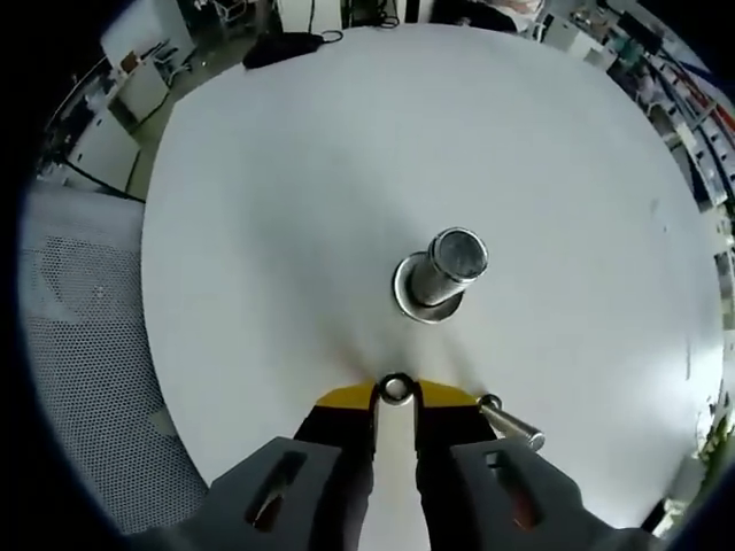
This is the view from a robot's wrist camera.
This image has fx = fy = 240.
Work out how far the upright threaded metal stud at pixel (442, 271) is from the camera's viewpoint.
2.8 inches.
Work out how far the white round table at pixel (287, 207) is from the camera's viewpoint.
5.8 inches.
Work out how far the surface at (497, 316) is from the camera's viewpoint.
5.3 inches.
Work out how far the surface at (519, 427) is from the camera's viewpoint.
3.0 inches.
Work out how far the surface at (448, 396) is from the camera's viewpoint.
3.5 inches.
Work out how far the surface at (420, 316) is from the camera's viewpoint.
4.7 inches.
